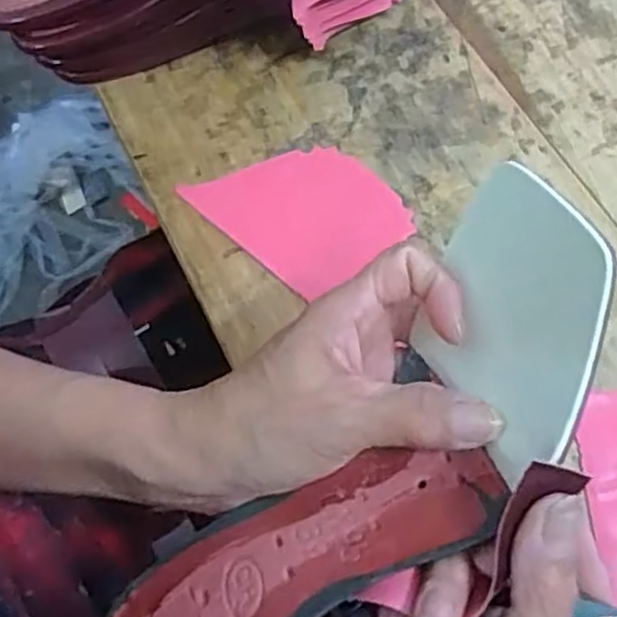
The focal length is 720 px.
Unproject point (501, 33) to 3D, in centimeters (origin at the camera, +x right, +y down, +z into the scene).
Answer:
(13.6, -19.4, 47.2)

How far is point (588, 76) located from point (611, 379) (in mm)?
203

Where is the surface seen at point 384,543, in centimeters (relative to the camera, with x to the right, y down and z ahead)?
(2.8, 7.8, 27.9)

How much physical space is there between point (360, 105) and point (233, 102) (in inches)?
3.27

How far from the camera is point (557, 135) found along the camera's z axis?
1.486 feet

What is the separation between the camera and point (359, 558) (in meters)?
0.278

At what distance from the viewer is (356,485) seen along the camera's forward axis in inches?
11.58

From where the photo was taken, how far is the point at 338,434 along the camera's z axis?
0.276m

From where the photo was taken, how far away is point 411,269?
0.975 ft

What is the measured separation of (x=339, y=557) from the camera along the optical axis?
11.01 inches

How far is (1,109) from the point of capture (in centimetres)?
121.3

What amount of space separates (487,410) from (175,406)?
0.119 meters

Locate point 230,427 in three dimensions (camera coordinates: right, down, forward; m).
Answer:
(-0.028, 0.039, 0.284)

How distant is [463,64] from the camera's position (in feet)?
1.530

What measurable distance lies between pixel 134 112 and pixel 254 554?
0.288 meters

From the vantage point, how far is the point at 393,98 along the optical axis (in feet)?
1.509
